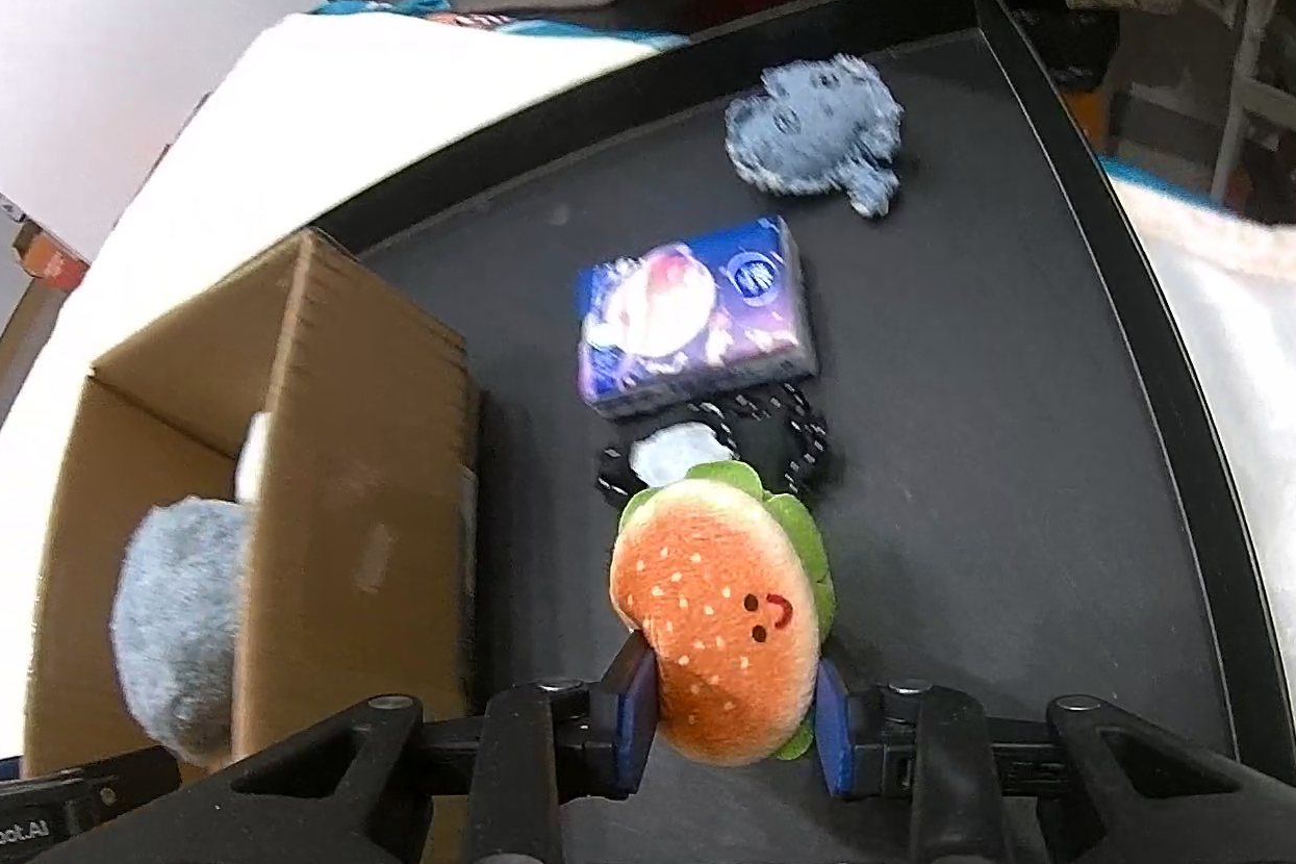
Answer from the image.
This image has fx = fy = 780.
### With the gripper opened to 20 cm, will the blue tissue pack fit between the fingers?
Yes.

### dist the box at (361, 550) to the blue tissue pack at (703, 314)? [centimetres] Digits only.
11

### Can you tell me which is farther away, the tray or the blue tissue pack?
blue tissue pack

